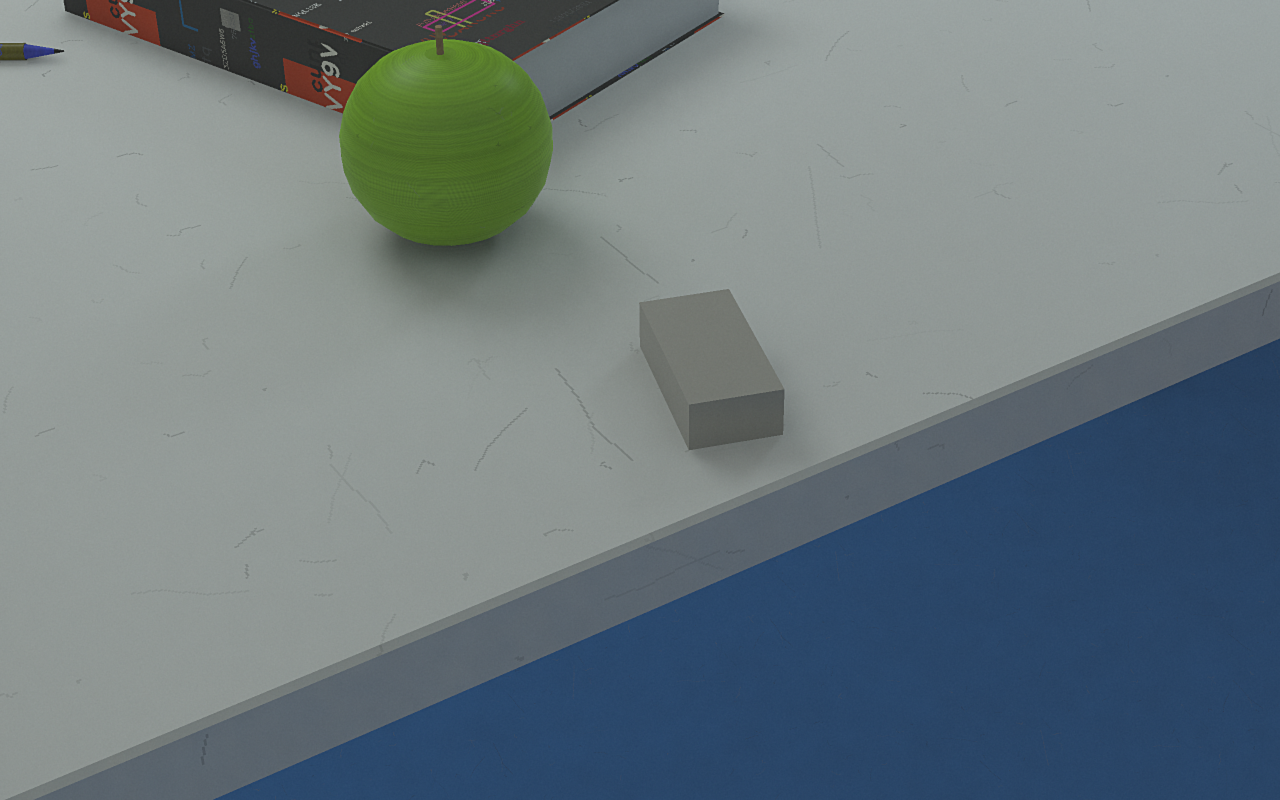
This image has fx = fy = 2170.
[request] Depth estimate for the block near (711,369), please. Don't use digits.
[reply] sixty-eight centimetres
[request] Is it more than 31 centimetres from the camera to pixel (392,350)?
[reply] yes
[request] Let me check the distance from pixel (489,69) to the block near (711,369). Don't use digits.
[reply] fourteen centimetres
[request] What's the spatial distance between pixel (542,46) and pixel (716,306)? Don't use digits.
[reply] eighteen centimetres
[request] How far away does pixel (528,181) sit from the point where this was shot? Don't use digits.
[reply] seventy-five centimetres
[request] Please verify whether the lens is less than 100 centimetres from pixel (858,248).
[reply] yes
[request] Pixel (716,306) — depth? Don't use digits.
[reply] seventy-one centimetres
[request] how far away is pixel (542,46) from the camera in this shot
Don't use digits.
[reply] eighty-four centimetres
